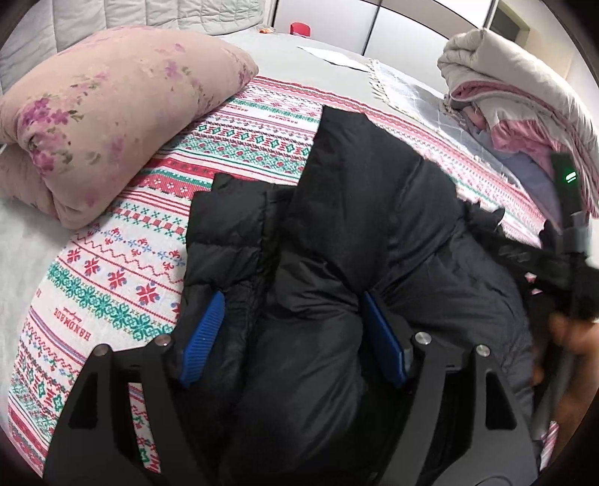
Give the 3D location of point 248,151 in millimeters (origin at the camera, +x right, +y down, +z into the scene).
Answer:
(-47, -97, 238)

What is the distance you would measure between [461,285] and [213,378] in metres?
0.139

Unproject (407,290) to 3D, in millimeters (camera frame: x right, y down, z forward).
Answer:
(65, 29, 116)

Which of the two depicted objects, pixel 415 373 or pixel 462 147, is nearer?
pixel 415 373

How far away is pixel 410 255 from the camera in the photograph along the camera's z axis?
11.8 centimetres

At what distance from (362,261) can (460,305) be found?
62 mm

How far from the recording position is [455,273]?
0.109 m

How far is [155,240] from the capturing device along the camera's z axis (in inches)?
6.37

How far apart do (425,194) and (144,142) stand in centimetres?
23.1

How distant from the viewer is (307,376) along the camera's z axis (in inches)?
3.17

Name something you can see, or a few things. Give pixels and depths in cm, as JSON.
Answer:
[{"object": "black puffer jacket", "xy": [374, 206], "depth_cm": 11.0}, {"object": "folded pink floral quilt", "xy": [112, 112], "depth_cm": 12.5}]

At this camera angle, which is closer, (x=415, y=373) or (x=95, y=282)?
(x=415, y=373)

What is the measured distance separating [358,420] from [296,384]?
0.109ft

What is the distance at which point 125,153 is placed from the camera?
0.500ft

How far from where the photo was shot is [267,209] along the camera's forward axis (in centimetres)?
13.1

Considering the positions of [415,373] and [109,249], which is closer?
[415,373]

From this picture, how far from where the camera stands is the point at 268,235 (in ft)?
0.427

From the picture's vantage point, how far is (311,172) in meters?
0.115
